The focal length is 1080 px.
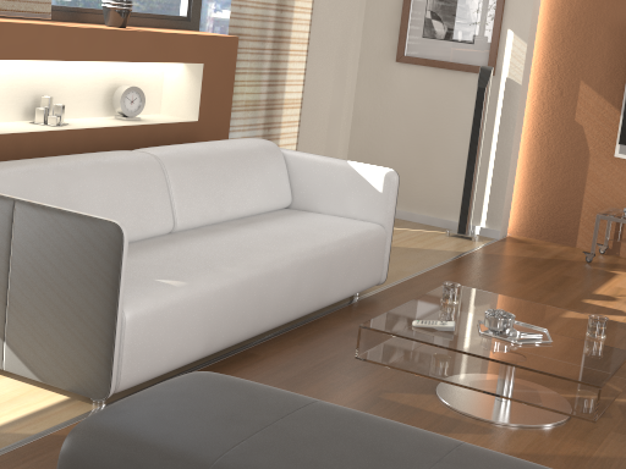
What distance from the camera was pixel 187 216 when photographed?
487cm

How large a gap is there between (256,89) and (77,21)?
1.44 metres

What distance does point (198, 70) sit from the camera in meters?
5.88

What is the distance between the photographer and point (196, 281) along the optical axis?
4.02 m

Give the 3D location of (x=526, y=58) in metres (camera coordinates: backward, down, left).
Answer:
(-7.19, -1.19, -1.44)

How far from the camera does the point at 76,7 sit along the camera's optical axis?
536 centimetres

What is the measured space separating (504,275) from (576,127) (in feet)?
5.02

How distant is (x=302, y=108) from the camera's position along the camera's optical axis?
715 centimetres

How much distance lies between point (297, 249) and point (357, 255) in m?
0.56

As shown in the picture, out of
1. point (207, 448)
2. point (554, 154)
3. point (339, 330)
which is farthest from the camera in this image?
point (554, 154)

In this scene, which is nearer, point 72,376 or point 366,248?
point 72,376

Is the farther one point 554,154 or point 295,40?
point 554,154

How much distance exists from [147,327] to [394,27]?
14.4 ft

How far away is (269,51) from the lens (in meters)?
6.60

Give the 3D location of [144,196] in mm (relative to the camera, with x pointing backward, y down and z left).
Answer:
(-4611, -164, 707)

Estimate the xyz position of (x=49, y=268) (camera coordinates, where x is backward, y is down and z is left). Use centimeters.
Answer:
(-368, 11, 88)

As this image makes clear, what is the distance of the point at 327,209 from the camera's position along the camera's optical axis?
5.63 metres

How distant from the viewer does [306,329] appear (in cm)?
488

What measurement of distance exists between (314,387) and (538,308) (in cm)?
103

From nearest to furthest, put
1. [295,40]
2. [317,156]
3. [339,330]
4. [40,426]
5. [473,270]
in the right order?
[40,426] → [339,330] → [317,156] → [473,270] → [295,40]

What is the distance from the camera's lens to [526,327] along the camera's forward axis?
4166 mm

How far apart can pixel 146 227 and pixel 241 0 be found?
6.88 ft

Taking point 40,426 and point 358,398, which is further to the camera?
point 358,398
